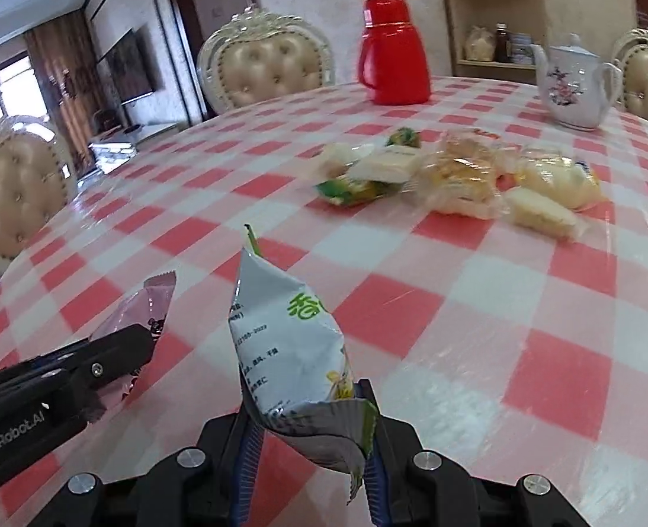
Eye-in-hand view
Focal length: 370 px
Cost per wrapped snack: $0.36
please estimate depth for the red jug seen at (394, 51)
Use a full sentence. The z-distance from the camera to the red jug seen at (394, 51) is 61.0 centimeters.
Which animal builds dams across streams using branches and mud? The beaver
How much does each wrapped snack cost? Each wrapped snack costs $0.36.
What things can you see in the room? Table, chairs, jug, teapot, wrapped snacks, packets
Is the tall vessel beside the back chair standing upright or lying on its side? It is standing upright.
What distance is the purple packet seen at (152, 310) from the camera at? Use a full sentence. The image puts the purple packet seen at (152, 310) at a depth of 15.7 centimeters.
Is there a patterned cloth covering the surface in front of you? Yes, there is
